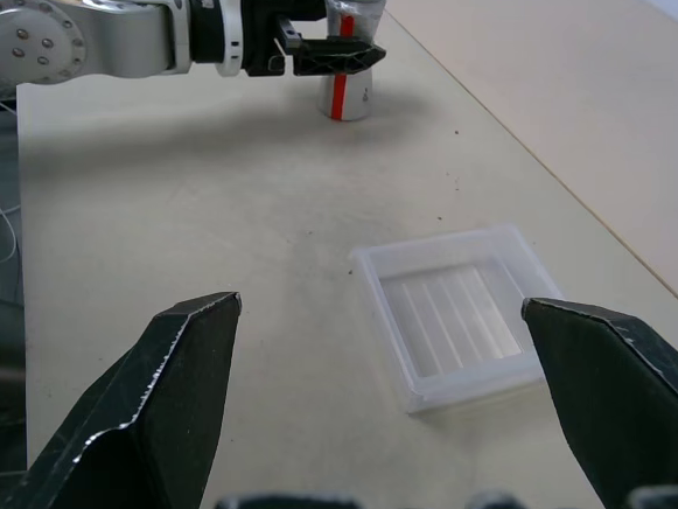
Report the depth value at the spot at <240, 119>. Roughly 39.0 cm.
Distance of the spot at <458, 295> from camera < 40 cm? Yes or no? Yes.
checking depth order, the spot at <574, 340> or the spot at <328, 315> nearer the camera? The spot at <574, 340>.
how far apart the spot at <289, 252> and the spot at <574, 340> Roughly 23.3 cm.
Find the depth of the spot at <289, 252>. Roughly 30.4 cm.
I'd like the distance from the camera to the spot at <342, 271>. Roughly 29.8 cm.
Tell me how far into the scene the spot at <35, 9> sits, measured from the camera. Roughly 27.6 cm.
